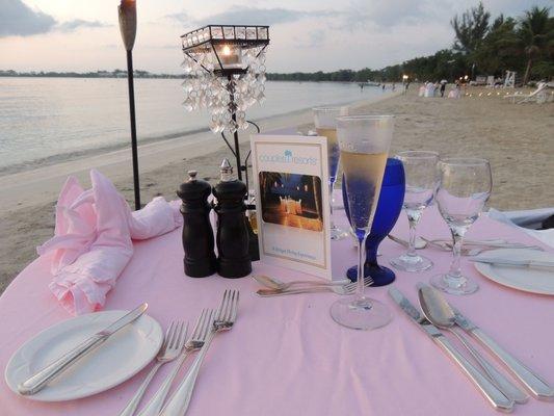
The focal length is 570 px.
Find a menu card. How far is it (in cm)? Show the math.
Pixel: (292, 202)
Edge pixels: (284, 135), (304, 271)
Span in the image = √((304 − 284)² + (271 − 135)²) = 137 px
Actual span ≈ 17.3 cm
Depth = focal length × actual span / span in the image = 570 × 17.3 / 137 = 72.0 cm
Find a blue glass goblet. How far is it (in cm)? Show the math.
Pixel: (381, 222)
Edge pixels: (373, 285), (395, 159)
Span in the image = √((395 − 373)² + (285 − 159)²) = 128 px
Actual span ≈ 15.8 cm
Depth = focal length × actual span / span in the image = 570 × 15.8 / 128 = 70.4 cm
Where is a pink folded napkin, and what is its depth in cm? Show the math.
Pixel: (98, 239)
Edge pixels: (55, 295), (158, 197)
Span in the image = √((158 − 55)² + (295 − 197)²) = 142 px
Actual span ≈ 19.6 cm
Depth = focal length × actual span / span in the image = 570 × 19.6 / 142 = 78.7 cm
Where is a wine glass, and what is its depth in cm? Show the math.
Pixel: (362, 205)
Edge pixels: (360, 328), (366, 115)
Span in the image = √((366 − 360)² + (328 − 115)²) = 213 px
Actual span ≈ 22.3 cm
Depth = focal length × actual span / span in the image = 570 × 22.3 / 213 = 59.7 cm
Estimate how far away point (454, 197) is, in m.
0.651
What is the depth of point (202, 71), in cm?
84.6
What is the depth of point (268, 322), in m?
0.613
